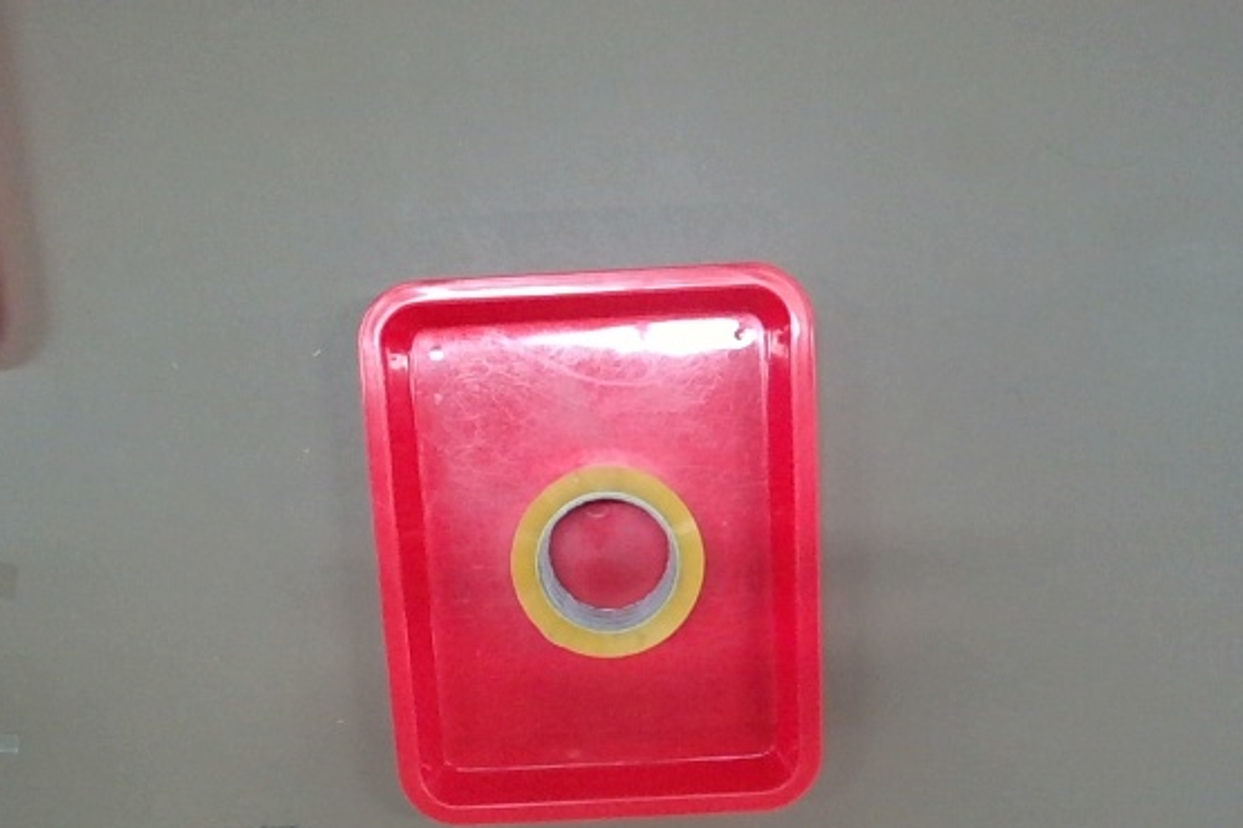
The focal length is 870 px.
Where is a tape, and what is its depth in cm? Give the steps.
Pixel: (574, 625)
Endpoints: (511, 561), (704, 561)
Apparent span = 704 - 511 = 193 px
Physical span ≈ 11.1 cm
Depth = focal length · physical span / apparent span = 870 · 11.1 / 193 = 50.0 cm
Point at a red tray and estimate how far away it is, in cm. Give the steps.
Pixel: (594, 437)
Endpoints: (583, 273), (613, 816)
Apparent span = √((613 - 583)² + (816 - 273)²) = 544 px
Physical span ≈ 33.0 cm
Depth = focal length · physical span / apparent span = 870 · 33.0 / 544 = 52.8 cm
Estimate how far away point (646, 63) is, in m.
0.505
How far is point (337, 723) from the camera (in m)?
0.565
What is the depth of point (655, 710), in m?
0.562
